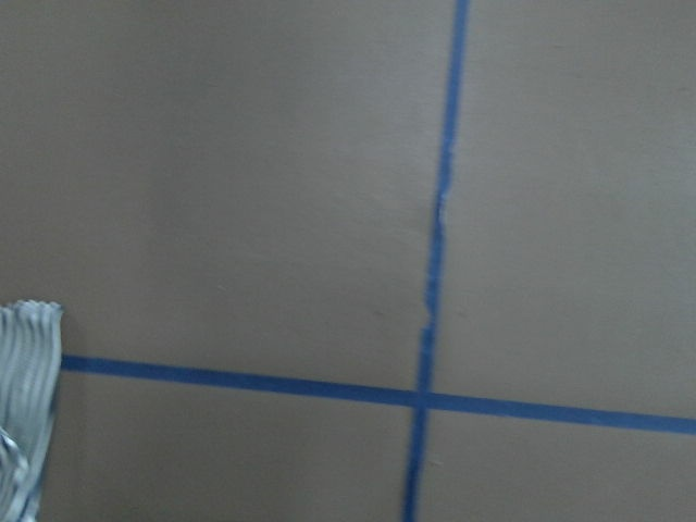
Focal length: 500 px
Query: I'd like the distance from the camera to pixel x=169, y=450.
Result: about 0.304 m
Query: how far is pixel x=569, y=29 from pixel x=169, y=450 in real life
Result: about 0.409 m
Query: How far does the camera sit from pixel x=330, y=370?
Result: about 0.321 m
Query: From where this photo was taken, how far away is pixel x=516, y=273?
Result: about 0.341 m
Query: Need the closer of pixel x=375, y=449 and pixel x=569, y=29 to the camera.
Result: pixel x=375, y=449
